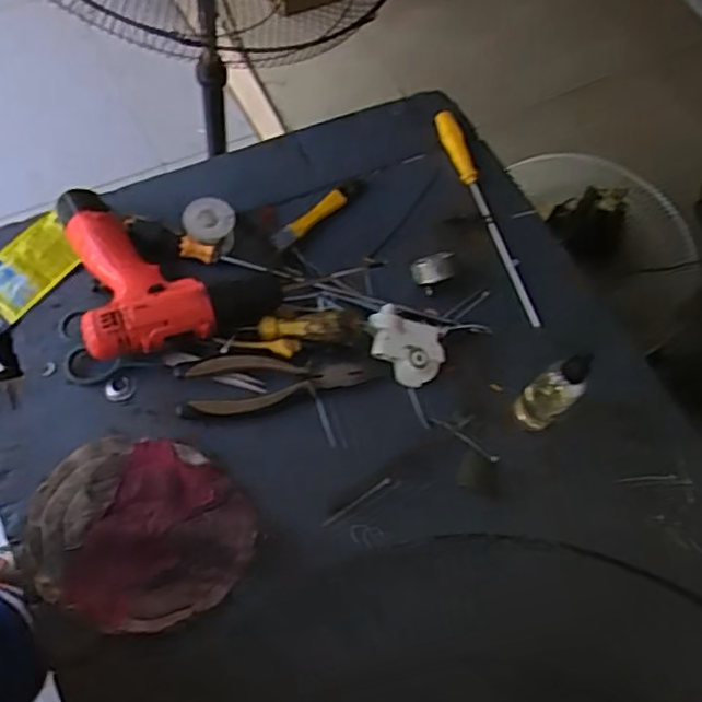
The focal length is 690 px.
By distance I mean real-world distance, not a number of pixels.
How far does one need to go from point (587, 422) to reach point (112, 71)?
146.9cm

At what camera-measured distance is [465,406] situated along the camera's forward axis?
69.9cm

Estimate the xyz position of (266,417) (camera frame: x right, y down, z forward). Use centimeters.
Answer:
(-8.3, 6.5, 67.6)

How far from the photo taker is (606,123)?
1.584 m

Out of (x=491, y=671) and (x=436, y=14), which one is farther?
(x=436, y=14)

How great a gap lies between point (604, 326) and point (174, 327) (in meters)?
0.488

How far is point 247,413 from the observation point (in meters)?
0.667

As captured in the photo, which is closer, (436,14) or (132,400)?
(132,400)

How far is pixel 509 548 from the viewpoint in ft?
1.964

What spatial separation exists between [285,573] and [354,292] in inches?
11.55

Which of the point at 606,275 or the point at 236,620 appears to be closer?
the point at 236,620

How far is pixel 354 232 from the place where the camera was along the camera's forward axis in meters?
0.780

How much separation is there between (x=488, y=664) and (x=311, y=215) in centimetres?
47.9

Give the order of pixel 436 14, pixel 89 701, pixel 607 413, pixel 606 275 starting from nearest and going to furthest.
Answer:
1. pixel 89 701
2. pixel 607 413
3. pixel 606 275
4. pixel 436 14

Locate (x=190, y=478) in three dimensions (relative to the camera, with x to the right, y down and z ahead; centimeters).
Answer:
(-14.6, 11.6, 63.2)

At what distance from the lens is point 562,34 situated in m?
1.640

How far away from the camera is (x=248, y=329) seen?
2.277 feet

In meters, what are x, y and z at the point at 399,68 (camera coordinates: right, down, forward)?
(0.114, -0.662, 1.621)

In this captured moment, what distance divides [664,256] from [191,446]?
85.4 cm

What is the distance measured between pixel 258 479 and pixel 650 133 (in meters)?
1.319

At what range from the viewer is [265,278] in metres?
0.725

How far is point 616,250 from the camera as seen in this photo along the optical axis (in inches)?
45.82

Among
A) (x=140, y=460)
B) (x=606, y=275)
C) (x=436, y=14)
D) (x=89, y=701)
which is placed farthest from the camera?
(x=436, y=14)
